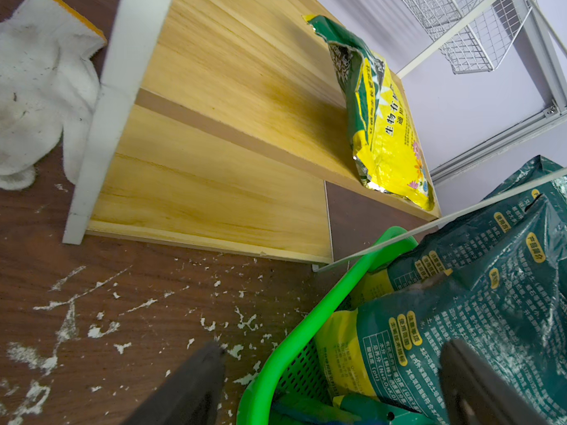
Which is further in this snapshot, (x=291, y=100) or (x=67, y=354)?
(x=67, y=354)

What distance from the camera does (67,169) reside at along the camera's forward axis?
28.9cm

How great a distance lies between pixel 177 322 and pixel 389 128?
0.262m

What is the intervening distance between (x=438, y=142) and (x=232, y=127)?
0.800 metres

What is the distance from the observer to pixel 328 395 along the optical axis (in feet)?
1.144

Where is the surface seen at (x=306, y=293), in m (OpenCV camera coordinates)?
(0.037, 0.108, 0.401)

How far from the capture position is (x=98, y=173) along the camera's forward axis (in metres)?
0.176

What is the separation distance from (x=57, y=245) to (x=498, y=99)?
865 mm

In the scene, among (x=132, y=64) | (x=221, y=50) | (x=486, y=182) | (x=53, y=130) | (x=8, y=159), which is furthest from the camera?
(x=486, y=182)

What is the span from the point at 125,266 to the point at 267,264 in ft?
0.515

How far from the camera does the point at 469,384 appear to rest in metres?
0.072

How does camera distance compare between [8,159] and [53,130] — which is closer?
[8,159]

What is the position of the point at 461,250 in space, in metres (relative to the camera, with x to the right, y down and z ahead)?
(0.195, 0.039, 0.278)

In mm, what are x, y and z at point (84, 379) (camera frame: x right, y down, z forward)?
(-151, 121, 251)

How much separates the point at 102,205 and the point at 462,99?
29.68 inches

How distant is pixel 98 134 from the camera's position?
146 mm

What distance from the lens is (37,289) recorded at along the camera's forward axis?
25.4 cm

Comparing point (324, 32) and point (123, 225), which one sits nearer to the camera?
point (324, 32)

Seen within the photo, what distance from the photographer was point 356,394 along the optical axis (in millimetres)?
298

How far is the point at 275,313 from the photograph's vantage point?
363mm

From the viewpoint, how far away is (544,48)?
46.1cm

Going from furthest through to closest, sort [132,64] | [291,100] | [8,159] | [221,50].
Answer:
[8,159] → [291,100] → [221,50] → [132,64]

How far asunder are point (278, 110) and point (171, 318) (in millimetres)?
224
